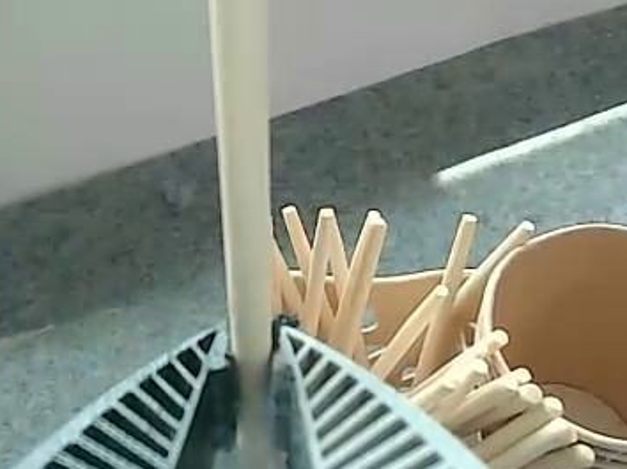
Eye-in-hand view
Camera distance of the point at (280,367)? 12.9 centimeters
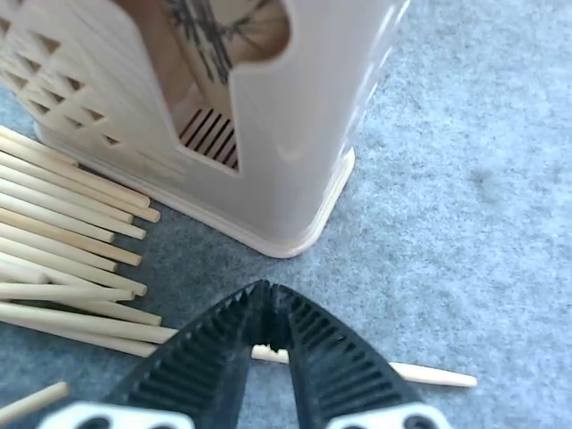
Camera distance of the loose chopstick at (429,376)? 15.6 centimeters
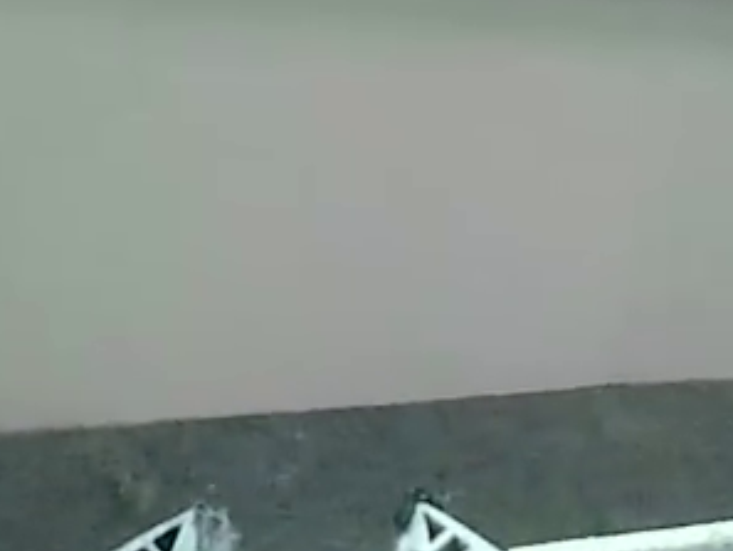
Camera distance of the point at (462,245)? 50.7 centimeters
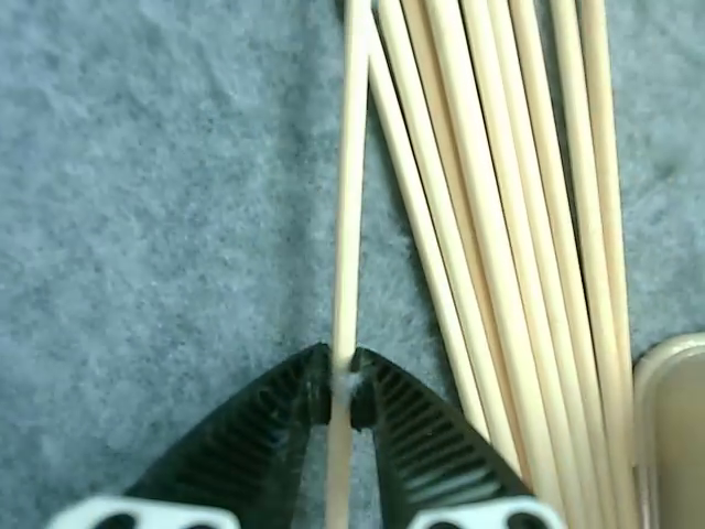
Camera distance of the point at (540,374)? 13.8 centimeters
